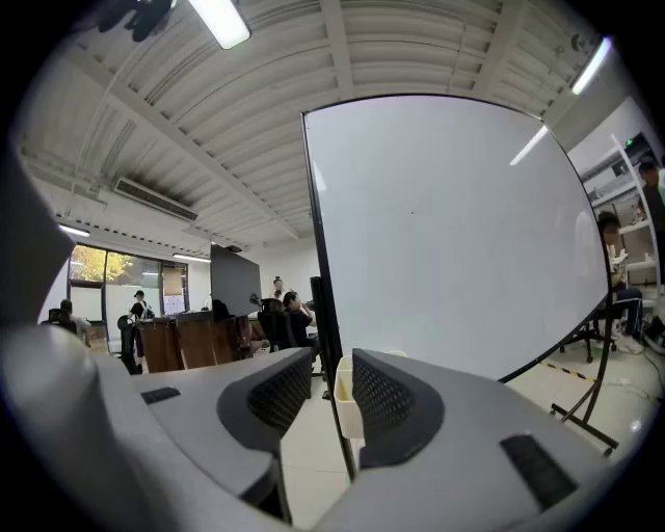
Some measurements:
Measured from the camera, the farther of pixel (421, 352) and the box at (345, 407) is pixel (421, 352).
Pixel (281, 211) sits 308.8 centimeters from the camera.
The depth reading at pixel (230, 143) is 138.2 centimeters.
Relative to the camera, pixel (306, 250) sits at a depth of 388.9 centimeters.
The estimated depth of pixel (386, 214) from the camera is 30.2 centimeters.
